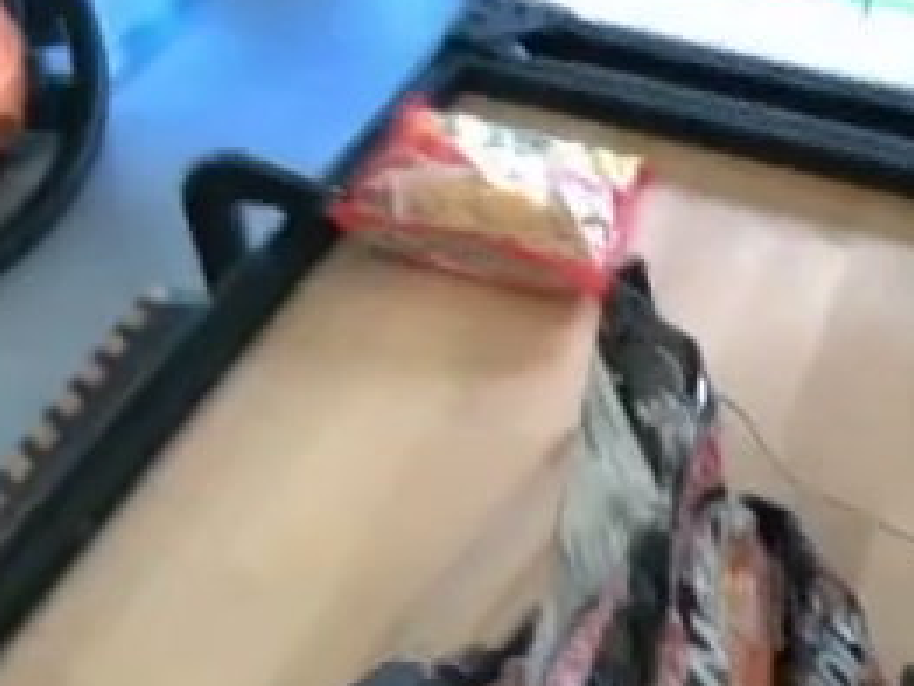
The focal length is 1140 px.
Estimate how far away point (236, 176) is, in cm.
54.6
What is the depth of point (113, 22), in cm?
227.2
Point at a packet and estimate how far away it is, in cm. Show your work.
Pixel: (492, 201)
Edges: (361, 168), (629, 236)
Span in the image = sqrt((629 - 361)^2 + (236 - 168)^2) = 276 px
True span: about 13.4 cm
Depth = focal length * true span / span in the image = 1140 * 13.4 / 276 = 55.3 cm
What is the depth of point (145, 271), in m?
1.789
